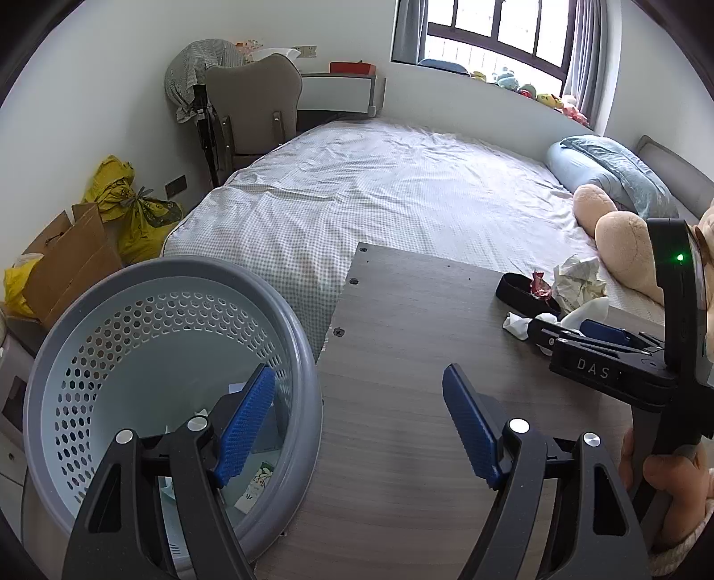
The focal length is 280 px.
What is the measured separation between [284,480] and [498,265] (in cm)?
46.7

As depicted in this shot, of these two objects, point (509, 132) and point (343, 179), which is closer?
point (343, 179)

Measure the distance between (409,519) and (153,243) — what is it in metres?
1.245

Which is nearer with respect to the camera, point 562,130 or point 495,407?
point 495,407

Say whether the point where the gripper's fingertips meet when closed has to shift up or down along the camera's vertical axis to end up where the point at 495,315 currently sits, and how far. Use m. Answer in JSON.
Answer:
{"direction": "up", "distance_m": 0.025}

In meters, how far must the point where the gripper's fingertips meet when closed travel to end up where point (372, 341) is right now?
0.074

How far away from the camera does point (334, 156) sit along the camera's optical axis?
0.750 metres

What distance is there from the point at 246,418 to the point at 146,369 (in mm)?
268

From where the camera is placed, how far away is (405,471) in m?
0.140

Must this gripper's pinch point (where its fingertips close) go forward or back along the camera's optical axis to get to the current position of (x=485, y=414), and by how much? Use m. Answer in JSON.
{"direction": "back", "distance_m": 0.050}

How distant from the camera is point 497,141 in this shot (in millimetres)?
1315

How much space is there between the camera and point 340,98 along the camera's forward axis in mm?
1026

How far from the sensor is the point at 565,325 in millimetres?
193

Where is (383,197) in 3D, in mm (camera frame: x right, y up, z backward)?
(57, 236, -571)

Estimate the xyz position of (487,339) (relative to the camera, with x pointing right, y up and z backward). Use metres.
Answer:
(0.109, -0.029, -0.211)

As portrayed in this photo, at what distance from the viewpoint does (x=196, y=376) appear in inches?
11.70

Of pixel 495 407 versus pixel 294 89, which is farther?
pixel 294 89

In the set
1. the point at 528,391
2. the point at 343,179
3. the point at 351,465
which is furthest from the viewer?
the point at 343,179

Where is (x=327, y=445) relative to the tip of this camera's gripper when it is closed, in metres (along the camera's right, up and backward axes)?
(-0.018, -0.049, -0.018)

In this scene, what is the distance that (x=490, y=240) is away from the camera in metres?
0.493

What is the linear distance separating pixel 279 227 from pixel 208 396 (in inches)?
11.93

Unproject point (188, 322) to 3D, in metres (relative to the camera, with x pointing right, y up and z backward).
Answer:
(-0.183, -0.019, -0.257)

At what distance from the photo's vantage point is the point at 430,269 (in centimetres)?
26.6

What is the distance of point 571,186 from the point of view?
926 mm

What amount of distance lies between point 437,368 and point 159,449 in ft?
0.585

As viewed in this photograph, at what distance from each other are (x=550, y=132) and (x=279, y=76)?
1.583m

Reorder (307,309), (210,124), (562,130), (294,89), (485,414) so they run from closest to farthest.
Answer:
(485,414) < (307,309) < (294,89) < (210,124) < (562,130)
